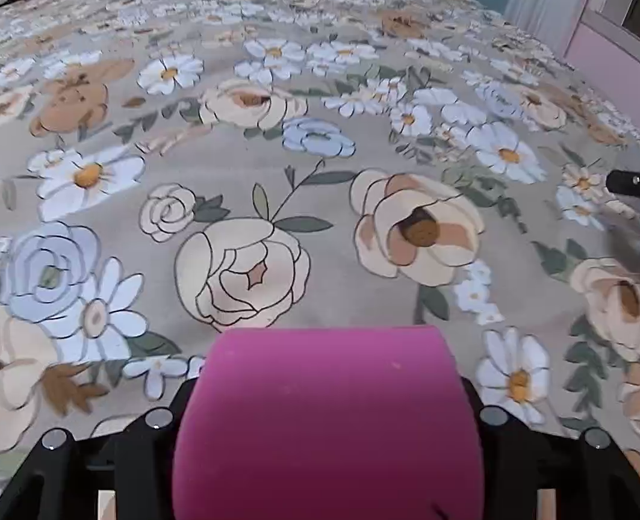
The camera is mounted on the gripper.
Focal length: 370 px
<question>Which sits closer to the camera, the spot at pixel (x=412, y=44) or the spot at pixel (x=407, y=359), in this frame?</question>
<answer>The nearer one is the spot at pixel (x=407, y=359).</answer>
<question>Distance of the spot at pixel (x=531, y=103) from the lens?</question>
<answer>The spot at pixel (x=531, y=103) sits about 36.5 cm away.</answer>
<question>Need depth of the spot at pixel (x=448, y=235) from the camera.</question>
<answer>20.5 cm or so.</answer>
